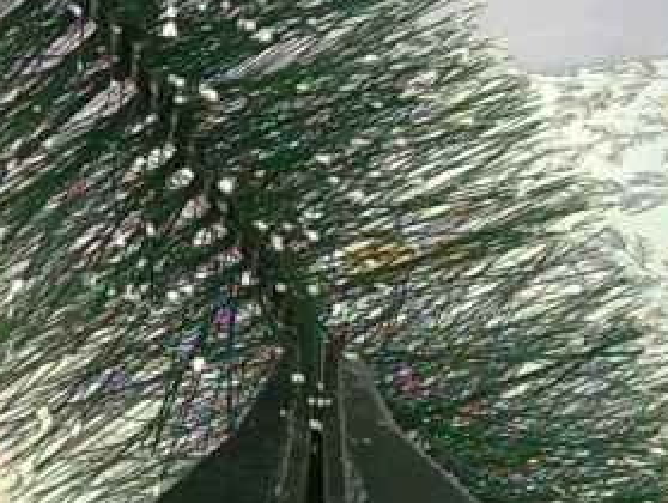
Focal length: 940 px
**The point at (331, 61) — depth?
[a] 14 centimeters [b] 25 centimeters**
a

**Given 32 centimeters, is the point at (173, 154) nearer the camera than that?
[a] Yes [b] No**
a

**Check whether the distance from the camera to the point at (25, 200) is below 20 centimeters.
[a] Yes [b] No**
a

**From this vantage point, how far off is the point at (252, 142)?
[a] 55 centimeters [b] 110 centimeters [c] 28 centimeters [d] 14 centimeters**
d

